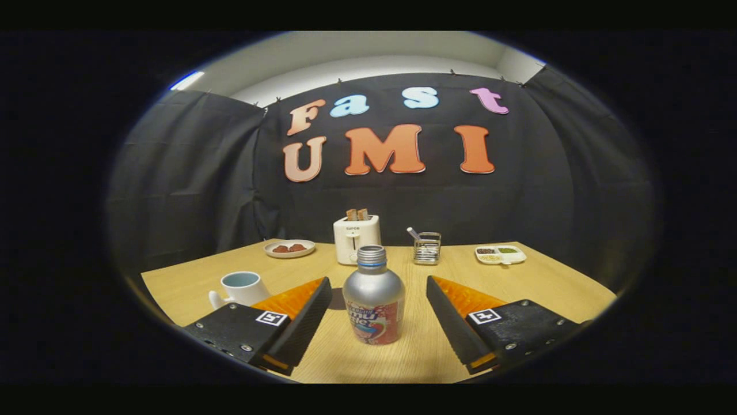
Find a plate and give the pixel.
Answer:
[289, 249]

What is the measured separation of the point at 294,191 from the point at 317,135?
0.415 meters

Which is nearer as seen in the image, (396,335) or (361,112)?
(396,335)

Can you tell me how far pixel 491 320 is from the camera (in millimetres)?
65

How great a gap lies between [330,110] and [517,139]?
1.076 m

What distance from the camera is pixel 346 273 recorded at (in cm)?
51.6

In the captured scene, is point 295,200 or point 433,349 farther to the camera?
point 295,200

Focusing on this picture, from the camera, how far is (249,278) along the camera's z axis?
0.273 metres

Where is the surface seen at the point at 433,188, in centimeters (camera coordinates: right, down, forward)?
(28.0, -14.7, 85.9)

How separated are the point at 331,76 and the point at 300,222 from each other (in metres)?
1.196

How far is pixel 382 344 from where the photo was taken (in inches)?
8.23

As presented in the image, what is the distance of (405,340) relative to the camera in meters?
0.217

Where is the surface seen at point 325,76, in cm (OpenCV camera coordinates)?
(-35.9, -115.6, 97.1)

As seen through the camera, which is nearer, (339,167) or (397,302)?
(397,302)

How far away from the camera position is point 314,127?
3.231 feet

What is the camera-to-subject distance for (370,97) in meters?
0.872

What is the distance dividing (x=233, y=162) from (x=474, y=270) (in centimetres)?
138.1

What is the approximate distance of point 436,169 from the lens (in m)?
0.843
